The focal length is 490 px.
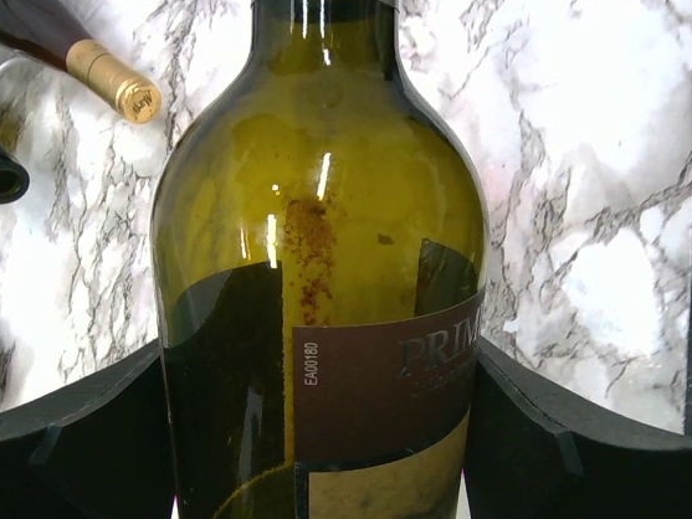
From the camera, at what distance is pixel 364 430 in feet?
0.279

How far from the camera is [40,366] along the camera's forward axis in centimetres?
30.3

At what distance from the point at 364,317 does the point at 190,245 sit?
33 mm

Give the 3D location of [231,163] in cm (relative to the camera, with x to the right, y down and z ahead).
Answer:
(-1.9, -1.6, 8.3)

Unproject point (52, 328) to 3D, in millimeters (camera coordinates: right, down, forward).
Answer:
(-189, 44, 310)

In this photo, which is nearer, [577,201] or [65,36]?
[577,201]

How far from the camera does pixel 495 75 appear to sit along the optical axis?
0.902ft

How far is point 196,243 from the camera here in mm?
85

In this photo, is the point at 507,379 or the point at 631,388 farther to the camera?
the point at 631,388

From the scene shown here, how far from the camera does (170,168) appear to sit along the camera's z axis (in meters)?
0.096

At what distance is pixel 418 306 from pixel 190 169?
4.8 cm

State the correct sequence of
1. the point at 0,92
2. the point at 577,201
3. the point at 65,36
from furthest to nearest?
the point at 0,92, the point at 65,36, the point at 577,201

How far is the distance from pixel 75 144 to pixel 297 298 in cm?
34.9

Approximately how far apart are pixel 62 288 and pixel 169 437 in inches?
9.78

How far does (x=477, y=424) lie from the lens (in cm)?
11.1

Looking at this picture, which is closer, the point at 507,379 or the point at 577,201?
the point at 507,379

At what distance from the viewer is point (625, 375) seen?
210 mm

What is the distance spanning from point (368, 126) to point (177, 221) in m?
0.038

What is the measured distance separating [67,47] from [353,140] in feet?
1.050

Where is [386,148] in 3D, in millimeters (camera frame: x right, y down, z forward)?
(7, -19, 84)

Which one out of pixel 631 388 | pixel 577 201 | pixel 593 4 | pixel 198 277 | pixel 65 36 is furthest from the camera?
pixel 65 36

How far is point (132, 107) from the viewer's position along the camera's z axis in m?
0.300

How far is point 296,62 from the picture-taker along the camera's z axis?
0.293 ft
